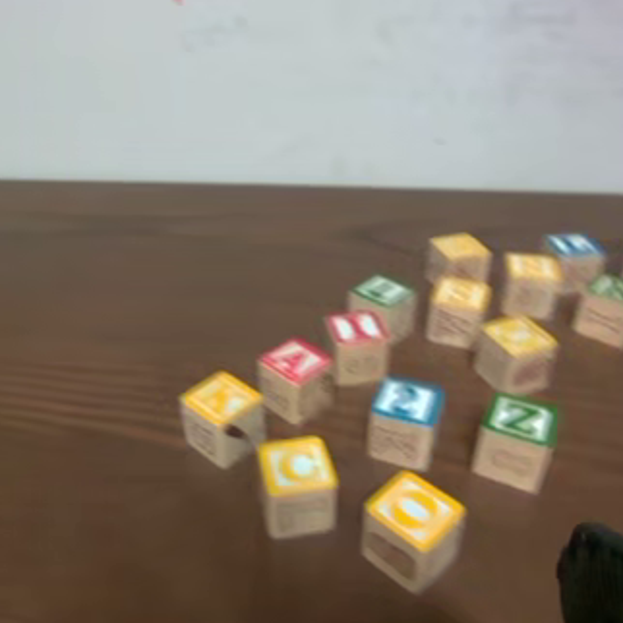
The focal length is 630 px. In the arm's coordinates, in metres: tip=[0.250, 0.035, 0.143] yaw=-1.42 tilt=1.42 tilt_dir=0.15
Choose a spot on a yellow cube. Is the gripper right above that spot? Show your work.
Yellow cube: pixel (296, 465)
Where the gripper would land: below the picture
Gap right in the picture ≈ 0.015 m
Gap up in the picture ≈ 0.135 m
Picture right, in the arm's axes = (cos(yaw), sin(yaw)) = (cos(-1.42), sin(-1.42)) = (0.150, -0.989)
Picture up, in the arm's axes = (-sin(yaw), cos(yaw)) = (0.989, 0.150)
Move = gap right × picture right + gap up × picture up = 0.015 × (0.150, -0.989) + 0.135 × (0.989, 0.150) = (0.136, 0.005) m
Goal = tip + move = (0.250, 0.035) + (0.136, 0.005) = (0.386, 0.040) m
Length of the move = √(0.136² + 0.005²) = 0.136 m
Lined up (within 0.02 m)? 0.136 ≥ 0.02, so no
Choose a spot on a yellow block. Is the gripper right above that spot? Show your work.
Yellow block: pixel (409, 505)
Where the gripper would land: below the picture
Gap right in the picture ≈ 0.059 m
Gap up in the picture ≈ 0.111 m
Picture right, in the arm's axes = (cos(yaw), sin(yaw)) = (cos(-1.42), sin(-1.42)) = (0.150, -0.989)
Picture up, in the arm's axes = (-sin(yaw), cos(yaw)) = (0.989, 0.150)
Move = gap right × picture right + gap up × picture up = 0.059 × (0.150, -0.989) + 0.111 × (0.989, 0.150) = (0.119, -0.042) m
Goal = tip + move = (0.250, 0.035) + (0.119, -0.042) = (0.369, -0.007) m
Length of the move = √(0.119² + (-0.042)²) = 0.126 m
Lined up (within 0.02 m)? 0.126 ≥ 0.02, so no
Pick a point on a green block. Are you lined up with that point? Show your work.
Green block: pixel (525, 418)
Where the gripper would land: below the picture
Gap right in the picture ≈ 0.122 m
Gap up in the picture ≈ 0.159 m
Picture right, in the arm's axes = (cos(yaw), sin(yaw)) = (cos(-1.42), sin(-1.42)) = (0.150, -0.989)
Picture up, in the arm's axes = (-sin(yaw), cos(yaw)) = (0.989, 0.150)
Move = gap right × picture right + gap up × picture up = 0.122 × (0.150, -0.989) + 0.159 × (0.989, 0.150) = (0.176, -0.097) m
Goal = tip + move = (0.250, 0.035) + (0.176, -0.097) = (0.426, -0.062) m
Length of the move = √(0.176² + (-0.097)²) = 0.201 m
Lined up (within 0.02 m)? 0.201 ≥ 0.02, so no
